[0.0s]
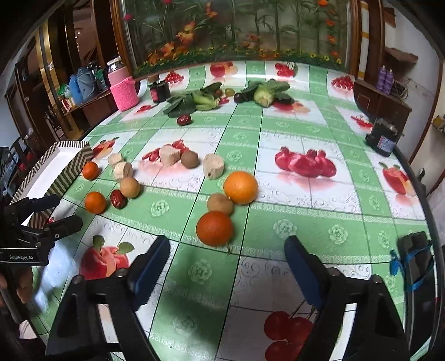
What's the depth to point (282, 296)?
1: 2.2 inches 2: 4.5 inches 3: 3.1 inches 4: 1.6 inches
2

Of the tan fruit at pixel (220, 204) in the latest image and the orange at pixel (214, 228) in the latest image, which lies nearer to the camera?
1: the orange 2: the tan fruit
1

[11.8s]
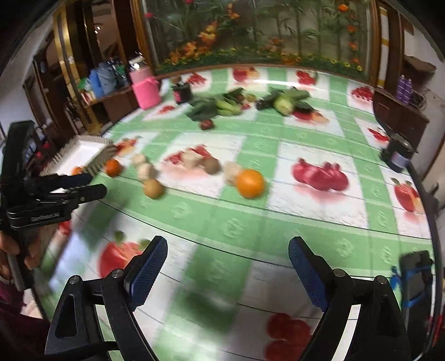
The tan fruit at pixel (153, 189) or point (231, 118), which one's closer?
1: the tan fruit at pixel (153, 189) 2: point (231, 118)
1

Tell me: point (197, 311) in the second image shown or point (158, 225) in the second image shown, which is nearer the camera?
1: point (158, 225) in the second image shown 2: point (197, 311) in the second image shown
2

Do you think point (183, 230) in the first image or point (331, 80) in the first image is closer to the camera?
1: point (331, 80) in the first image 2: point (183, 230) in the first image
2

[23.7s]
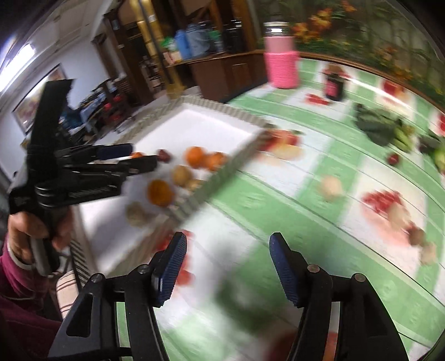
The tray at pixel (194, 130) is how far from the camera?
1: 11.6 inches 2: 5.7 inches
1

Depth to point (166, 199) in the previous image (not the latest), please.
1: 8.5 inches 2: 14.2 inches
1

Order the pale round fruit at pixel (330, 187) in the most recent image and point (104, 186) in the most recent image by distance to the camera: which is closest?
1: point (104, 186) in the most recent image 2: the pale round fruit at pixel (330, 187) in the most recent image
1

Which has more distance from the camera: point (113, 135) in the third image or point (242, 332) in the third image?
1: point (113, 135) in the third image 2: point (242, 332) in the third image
1

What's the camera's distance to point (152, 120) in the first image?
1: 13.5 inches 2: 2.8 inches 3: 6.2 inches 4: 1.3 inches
1

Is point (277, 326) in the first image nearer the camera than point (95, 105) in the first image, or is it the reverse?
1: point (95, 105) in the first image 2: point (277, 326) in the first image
2

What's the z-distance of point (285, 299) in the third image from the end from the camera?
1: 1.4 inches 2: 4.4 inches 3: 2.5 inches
2

